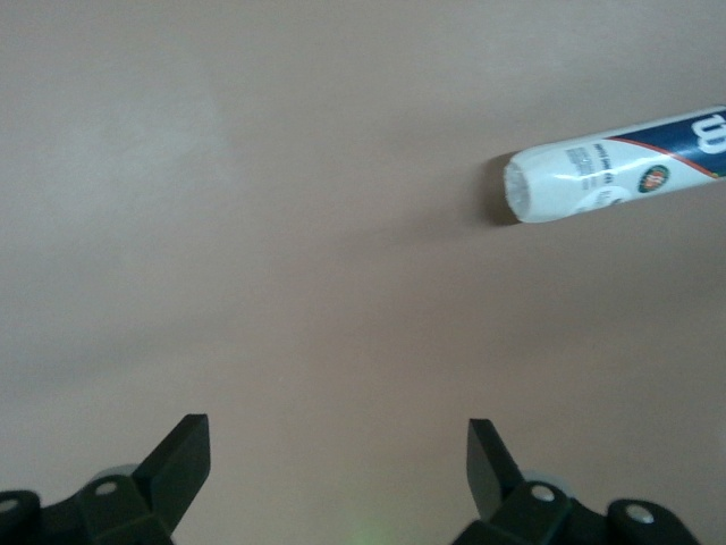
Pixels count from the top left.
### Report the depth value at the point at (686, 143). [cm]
About 40.4 cm.

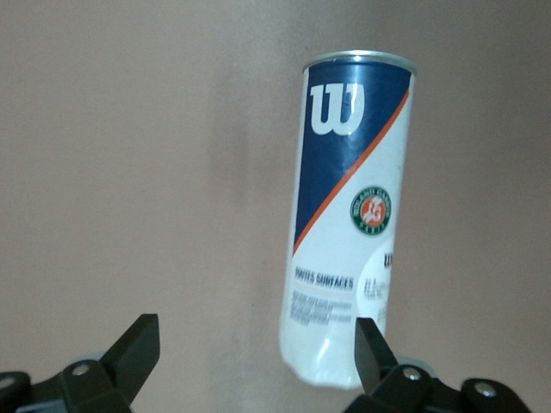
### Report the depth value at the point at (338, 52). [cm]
About 26.1 cm.

